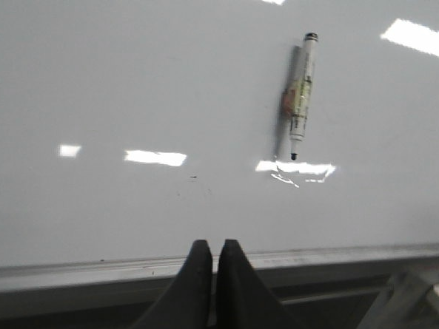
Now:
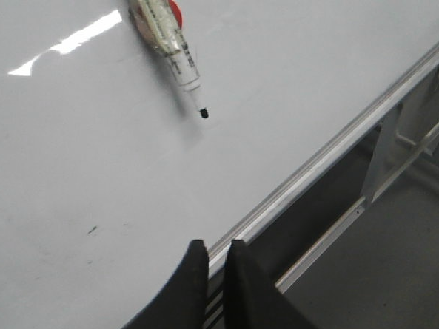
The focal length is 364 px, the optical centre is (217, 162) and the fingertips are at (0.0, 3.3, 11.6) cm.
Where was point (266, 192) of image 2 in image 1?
[290, 245]
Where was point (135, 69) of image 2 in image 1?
[270, 116]
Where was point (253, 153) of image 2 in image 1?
[298, 211]
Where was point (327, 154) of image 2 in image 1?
[340, 255]
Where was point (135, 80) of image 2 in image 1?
[267, 120]
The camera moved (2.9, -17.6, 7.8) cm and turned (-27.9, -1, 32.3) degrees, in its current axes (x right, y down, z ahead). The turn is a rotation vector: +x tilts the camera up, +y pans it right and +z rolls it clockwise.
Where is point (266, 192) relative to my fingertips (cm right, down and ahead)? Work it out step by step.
Same point in image 1: (290, 245)
Lens distortion: small
Without the rotation = (290, 245) rotated by (27.9, 1, -32.3) degrees = (283, 17)
Shift in y = 17 - 192 = -175 px
Pixels from centre = 17 - 162 = -145 px
Depth = (focal length * move down - pixels from centre * move ahead) / shift = (364 * (-17.6) - (-145) * 7.8) / (-175) = (-6406.4 - (-1131)) / (-175) = -5275.4 / (-175) = 30.1 cm
Right of the camera = (x - centre x) * depth / focal length = (266 - 217) * 30.1 / 364 = 4.1 cm
Down from the camera = (y - centre y) * depth / focal length = (192 - 162) * 30.1 / 364 = 2.5 cm
From the fingertips = (right, down, depth) - fingertips = (4.1, 2.5, 30.1) - (0.0, 3.3, 11.6) = (4.1, -0.8, 18.5) cm
If I closed now, would that point be between the fingertips? no
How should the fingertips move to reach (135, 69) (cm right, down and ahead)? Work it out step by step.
Same point in image 1: (270, 116)
Lens distortion: small
Without the rotation = (270, 116) rotated by (27.9, 1, -32.3) degrees = (191, -114)
Shift in y = -114 - 69 = -183 px
Pixels from centre = -114 - 162 = -276 px
Depth = (focal length * move down - pixels from centre * move ahead) / shift = (364 * (-17.6) - (-276) * 7.8) / (-183) = (-6406.4 - (-2152.8)) / (-183) = -4253.6 / (-183) = 23.2 cm
Right of the camera = (x - centre x) * depth / focal length = (135 - 217) * 23.2 / 364 = -5.2 cm
Down from the camera = (y - centre y) * depth / focal length = (69 - 162) * 23.2 / 364 = -5.9 cm
From the fingertips = (right, down, depth) - fingertips = (-5.2, -5.9, 23.2) - (0.0, 3.3, 11.6) = (-5.2, -9.2, 11.6) cm
If I closed now, would that point be between the fingertips? no
